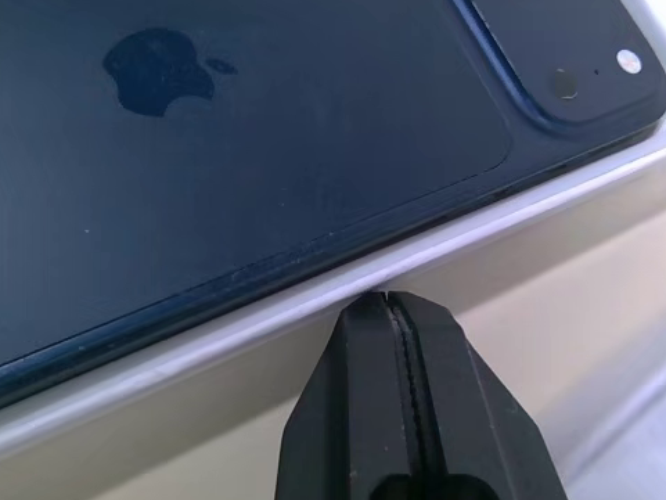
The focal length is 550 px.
Give the depth of pixel (345, 438) relative to the camera.
1) 0.061m
2) 0.036m
Answer: 1
I'd like the distance from the camera to pixel (337, 144).
1) 0.092m
2) 0.059m
3) 0.143m
4) 0.038m
Answer: 1
Estimate depth: pixel (481, 96).
1) 0.170m
2) 0.275m
3) 0.105m
4) 0.064m
Answer: 3
Which lies at the greater depth: pixel (418, 417) or pixel (387, 209)?
1) pixel (387, 209)
2) pixel (418, 417)
Answer: 1
How far away does pixel (126, 105) sit from the point where this was shot?
1) 0.173m
2) 0.061m
3) 0.086m
4) 0.122m
Answer: 3
How much distance separates the camera from pixel (157, 144)?
1) 0.085m
2) 0.043m
Answer: 1
what's the real distance pixel (345, 438) to pixel (126, 105)
1) 0.121m
2) 0.061m
3) 0.243m
4) 0.486m
Answer: 2
